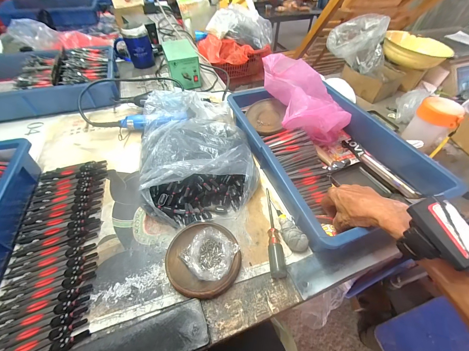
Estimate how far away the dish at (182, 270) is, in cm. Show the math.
Edges: (204, 221), (204, 299)
Real size across the line of sight ≈ 12.3 cm
Apparent size = 299 − 221 = 78 px
Focal length ≈ 220 px
Distance from the camera = focal length × real size / apparent size = 220 × 12.3 / 78 = 34.7 cm
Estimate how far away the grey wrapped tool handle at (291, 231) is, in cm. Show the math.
Edges: (278, 216), (305, 251)
Real size across the line of sight ≈ 7.5 cm
Apparent size = √((305 − 278)² + (251 − 216)²) = 44 px
Distance from the camera = focal length × real size / apparent size = 220 × 7.5 / 44 = 37.5 cm
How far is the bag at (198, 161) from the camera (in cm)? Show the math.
Edges: (182, 90), (182, 227)
Real size across the line of sight ≈ 30.5 cm
Apparent size = 227 − 90 = 137 px
Distance from the camera = focal length × real size / apparent size = 220 × 30.5 / 137 = 49.0 cm
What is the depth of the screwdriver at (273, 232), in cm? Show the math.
Edges: (268, 189), (278, 279)
Real size across the line of sight ≈ 16.3 cm
Apparent size = √((278 − 268)² + (279 − 189)²) = 91 px
Distance from the camera = focal length × real size / apparent size = 220 × 16.3 / 91 = 39.4 cm
